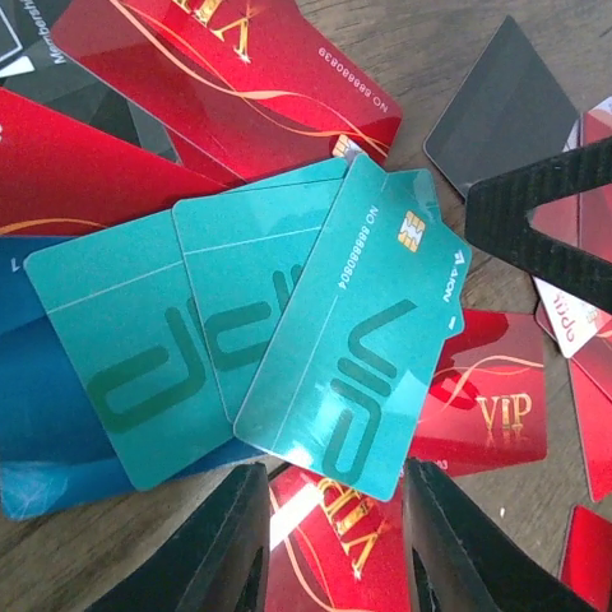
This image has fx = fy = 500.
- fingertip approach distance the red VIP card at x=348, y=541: 23 millimetres
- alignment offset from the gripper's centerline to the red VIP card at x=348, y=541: right 3 millimetres / down 40 millimetres
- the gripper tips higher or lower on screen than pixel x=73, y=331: lower
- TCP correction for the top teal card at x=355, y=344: right 5 millimetres / up 6 millimetres
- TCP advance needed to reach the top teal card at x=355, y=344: 48 millimetres
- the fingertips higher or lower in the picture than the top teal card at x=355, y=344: lower
